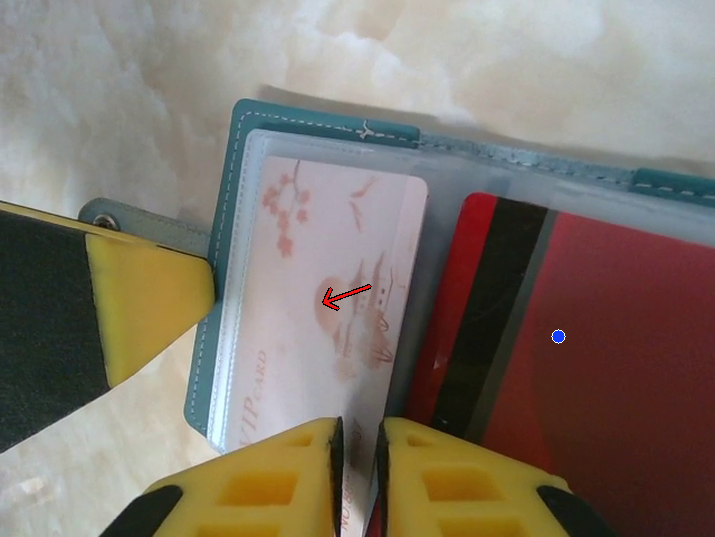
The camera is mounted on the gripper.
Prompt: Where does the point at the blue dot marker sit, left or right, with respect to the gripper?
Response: right

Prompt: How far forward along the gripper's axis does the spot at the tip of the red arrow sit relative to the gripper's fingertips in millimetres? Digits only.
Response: 18

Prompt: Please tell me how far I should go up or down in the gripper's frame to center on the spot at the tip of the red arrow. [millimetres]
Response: 23 up

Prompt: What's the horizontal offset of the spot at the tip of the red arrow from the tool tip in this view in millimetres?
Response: 8 to the left

